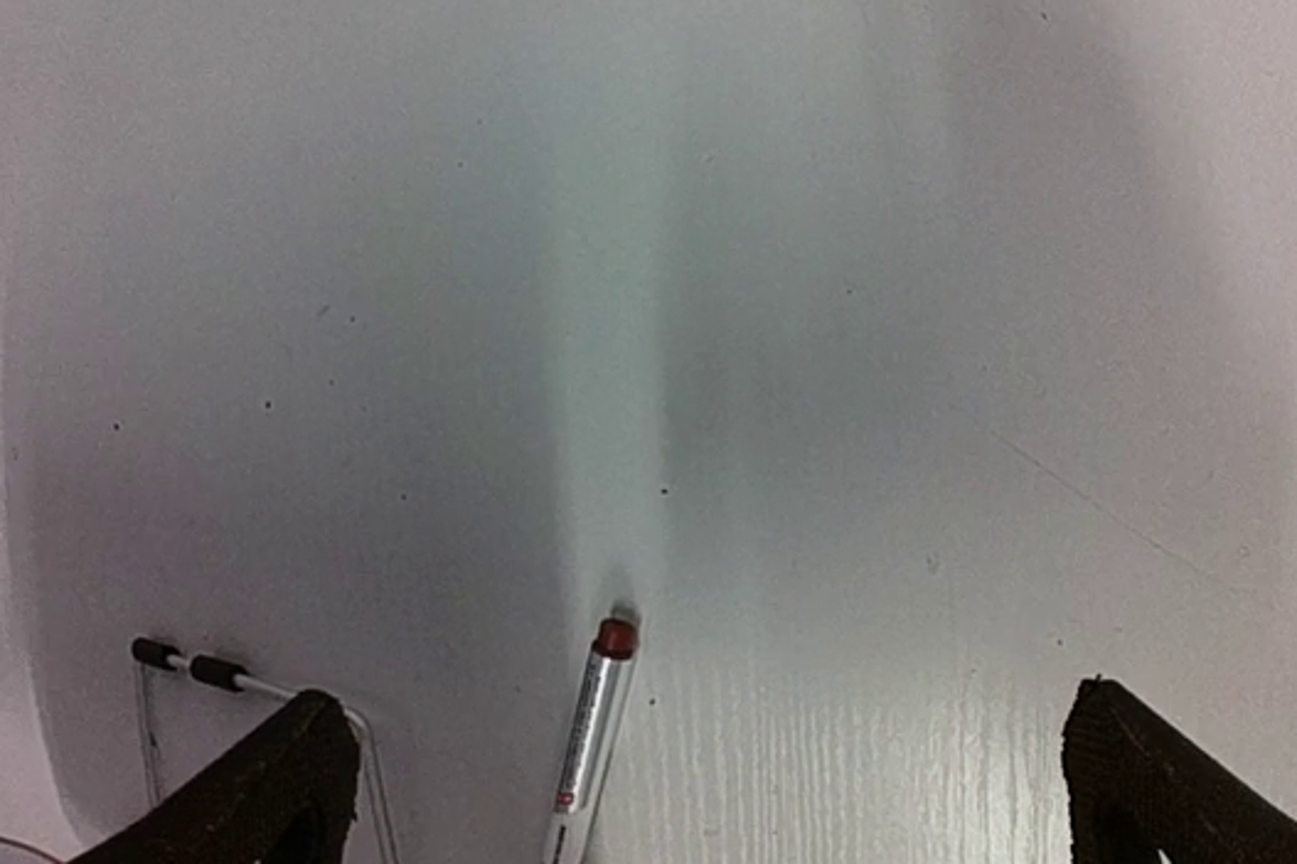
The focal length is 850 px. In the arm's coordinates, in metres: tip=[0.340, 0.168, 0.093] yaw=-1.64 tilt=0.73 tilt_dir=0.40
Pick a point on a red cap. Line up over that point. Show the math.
Red cap: at (616, 638)
Where the gripper would land: (882, 606)
Offset right in the image ≈ -0.066 m
Offset up in the image ≈ -0.011 m
Image right, in the arm's axes = (cos(yaw), sin(yaw)) = (cos(-1.64), sin(-1.64)) = (-0.069, -0.998)
Image up, in the arm's axes = (-sin(yaw), cos(yaw)) = (0.998, -0.069)
Move = offset right × image right + offset up × image up = -0.066 × (-0.069, -0.998) + (-0.011) × (0.998, -0.069) = (-0.006, 0.067) m
Goal = tip + move = (0.340, 0.168) + (-0.006, 0.067) = (0.334, 0.235) m
Distance to move = √((-0.006)² + 0.067²) = 0.067 m
Lined up to begin with (within 0.02 m)? 0.067 ≥ 0.02, so no
